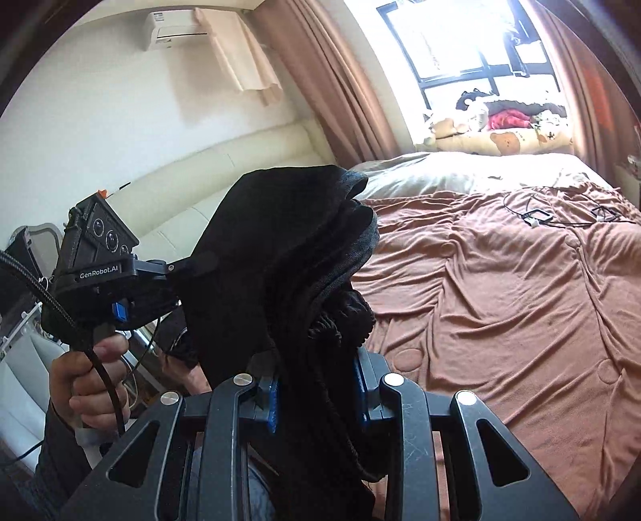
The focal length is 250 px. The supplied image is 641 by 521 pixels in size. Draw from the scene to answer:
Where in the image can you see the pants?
[289, 249]

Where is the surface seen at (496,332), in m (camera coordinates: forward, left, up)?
(0.365, -0.311, -0.099)

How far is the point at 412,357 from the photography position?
0.411 metres

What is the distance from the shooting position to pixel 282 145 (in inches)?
56.18

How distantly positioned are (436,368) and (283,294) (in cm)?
37.0

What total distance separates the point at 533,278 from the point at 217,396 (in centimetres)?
59.9

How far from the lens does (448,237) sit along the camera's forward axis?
0.610m

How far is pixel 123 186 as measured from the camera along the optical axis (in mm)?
774

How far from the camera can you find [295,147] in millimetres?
1520

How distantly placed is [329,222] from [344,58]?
1.579 metres

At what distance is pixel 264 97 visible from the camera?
1410 millimetres

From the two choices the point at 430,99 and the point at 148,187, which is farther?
the point at 430,99

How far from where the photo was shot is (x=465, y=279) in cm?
49.3

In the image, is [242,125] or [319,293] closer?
[319,293]

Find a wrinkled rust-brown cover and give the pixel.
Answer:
(501, 289)

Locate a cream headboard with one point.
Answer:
(240, 168)

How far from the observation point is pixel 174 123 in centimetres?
96.8

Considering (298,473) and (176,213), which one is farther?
(176,213)

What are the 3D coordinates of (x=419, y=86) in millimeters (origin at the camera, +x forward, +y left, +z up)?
(1570, -830, 1587)

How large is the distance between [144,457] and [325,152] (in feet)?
6.204
